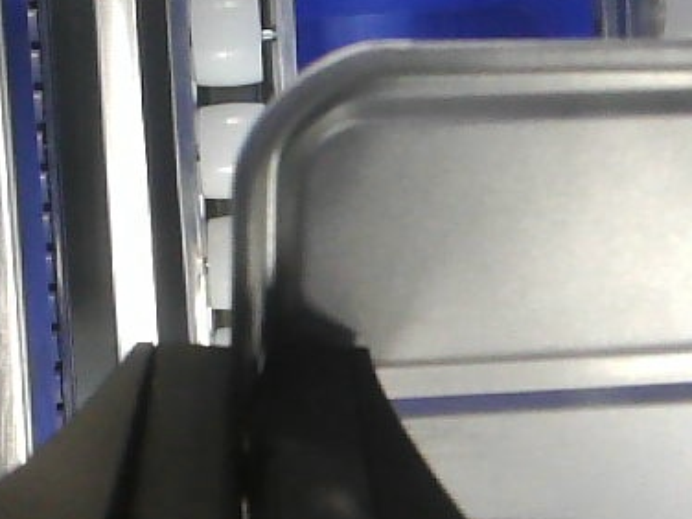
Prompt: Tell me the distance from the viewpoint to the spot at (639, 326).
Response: 13.5 centimetres

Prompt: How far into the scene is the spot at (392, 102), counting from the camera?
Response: 11.5 centimetres

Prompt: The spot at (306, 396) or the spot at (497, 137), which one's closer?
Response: the spot at (306, 396)

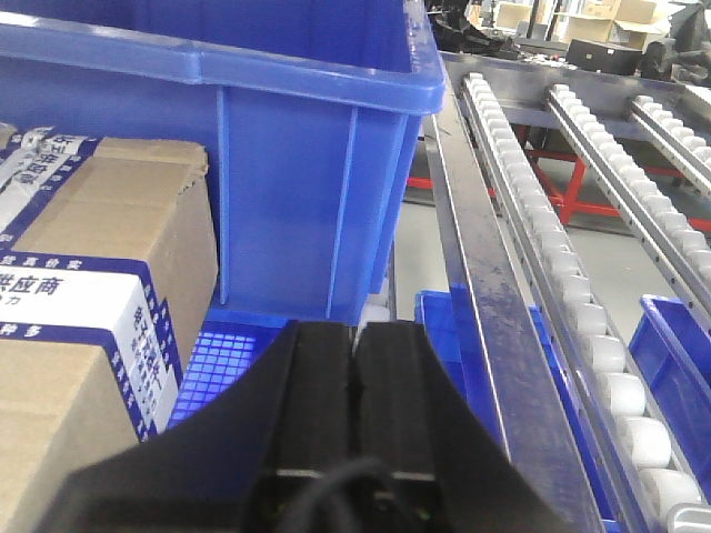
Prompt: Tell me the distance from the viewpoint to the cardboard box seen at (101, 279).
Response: 22.0 centimetres

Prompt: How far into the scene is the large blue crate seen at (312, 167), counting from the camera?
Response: 29.0 centimetres

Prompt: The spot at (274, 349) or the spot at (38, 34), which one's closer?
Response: the spot at (274, 349)

